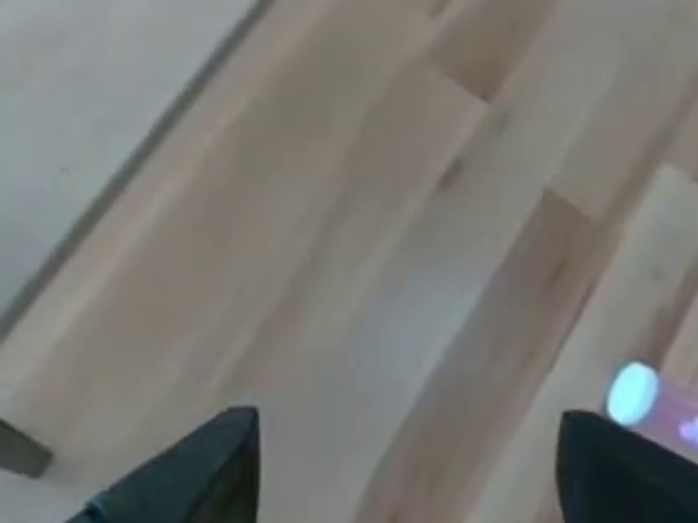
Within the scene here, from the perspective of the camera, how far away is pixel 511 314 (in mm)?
359

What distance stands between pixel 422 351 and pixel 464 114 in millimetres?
118

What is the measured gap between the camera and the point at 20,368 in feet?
1.028

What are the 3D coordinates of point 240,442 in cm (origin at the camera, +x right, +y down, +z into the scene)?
(-1.3, 2.1, 9.1)

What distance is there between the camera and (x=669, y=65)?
41.8 cm

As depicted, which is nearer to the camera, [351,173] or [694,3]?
[351,173]

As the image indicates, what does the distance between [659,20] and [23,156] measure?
0.353 meters

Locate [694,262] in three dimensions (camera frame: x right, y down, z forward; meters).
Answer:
(0.167, 0.001, 0.384)

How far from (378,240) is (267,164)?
0.197 ft

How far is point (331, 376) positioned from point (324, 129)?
0.114 meters

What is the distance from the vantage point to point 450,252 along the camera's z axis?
0.362m

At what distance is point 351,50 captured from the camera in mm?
385

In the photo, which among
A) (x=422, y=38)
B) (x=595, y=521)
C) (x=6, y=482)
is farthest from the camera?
(x=422, y=38)

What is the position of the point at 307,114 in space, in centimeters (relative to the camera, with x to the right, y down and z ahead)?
(-1.9, -6.7, 37.0)

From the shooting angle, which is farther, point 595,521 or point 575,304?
point 575,304

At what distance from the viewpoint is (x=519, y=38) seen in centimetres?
40.5

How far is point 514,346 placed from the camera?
13.94 inches

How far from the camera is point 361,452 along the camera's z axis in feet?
1.075

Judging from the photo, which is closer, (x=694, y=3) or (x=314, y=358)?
(x=314, y=358)

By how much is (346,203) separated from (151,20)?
0.552 ft

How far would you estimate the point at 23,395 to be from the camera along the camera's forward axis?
12.24 inches

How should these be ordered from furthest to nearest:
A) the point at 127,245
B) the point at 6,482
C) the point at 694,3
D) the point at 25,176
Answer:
the point at 694,3, the point at 127,245, the point at 6,482, the point at 25,176

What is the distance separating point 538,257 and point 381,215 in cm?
7.6
